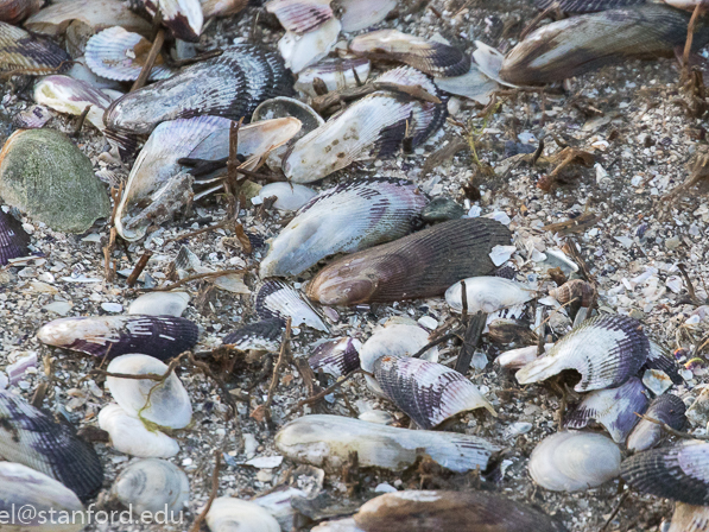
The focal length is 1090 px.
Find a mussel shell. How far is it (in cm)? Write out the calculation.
Pixel: (601, 43)
Opposite edges: (504, 64), (708, 21)
Size in the image = √((708 - 504)² + (64 - 21)²) = 208 px
Actual size ≈ 9.1 cm
Distance from the camera = focal length × actual size / size in the image = 1090 × 9.1 / 208 = 47.7 cm
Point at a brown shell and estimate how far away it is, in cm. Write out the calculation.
Pixel: (411, 264)
Opposite edges: (309, 295), (508, 235)
Size in the image = √((508 - 309)² + (295 - 235)²) = 208 px
Actual size ≈ 8.1 cm
Distance from the camera = focal length × actual size / size in the image = 1090 × 8.1 / 208 = 42.4 cm
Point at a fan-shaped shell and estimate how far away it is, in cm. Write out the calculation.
Pixel: (574, 461)
Opposite edges: (527, 466), (619, 456)
Size in the image = √((619 - 527)² + (466 - 456)²) = 93 px
Actual size ≈ 3.1 cm
Distance from the camera = focal length × actual size / size in the image = 1090 × 3.1 / 93 = 36.3 cm
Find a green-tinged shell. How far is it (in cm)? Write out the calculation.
Pixel: (51, 181)
Opposite edges: (5, 144), (105, 217)
Size in the image = √((105 - 5)² + (217 - 144)²) = 124 px
Actual size ≈ 5.1 cm
Distance from the camera = focal length × actual size / size in the image = 1090 × 5.1 / 124 = 44.8 cm
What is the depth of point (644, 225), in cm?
43.6
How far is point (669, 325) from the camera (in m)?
0.408
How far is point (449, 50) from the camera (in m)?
0.490
